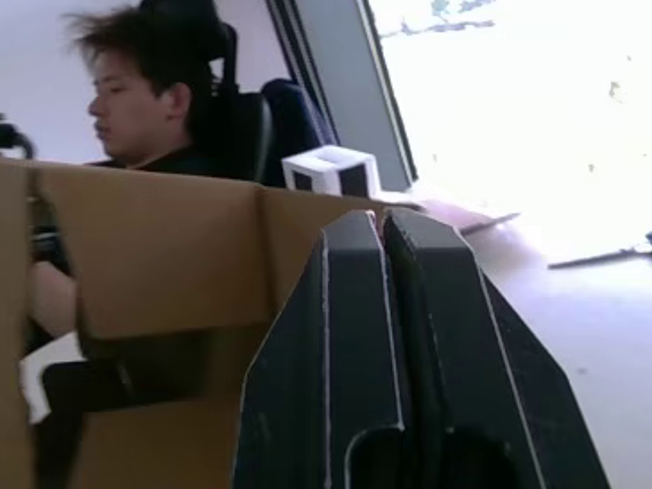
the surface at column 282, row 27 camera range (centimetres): 103.3
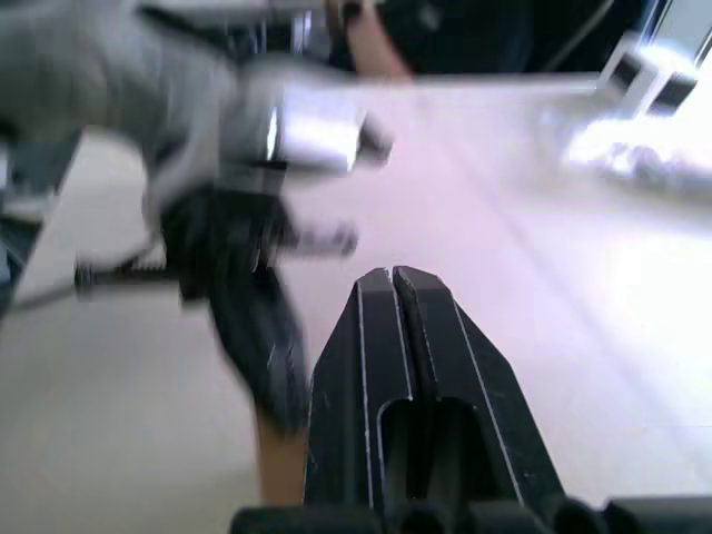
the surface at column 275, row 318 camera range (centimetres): 15.2
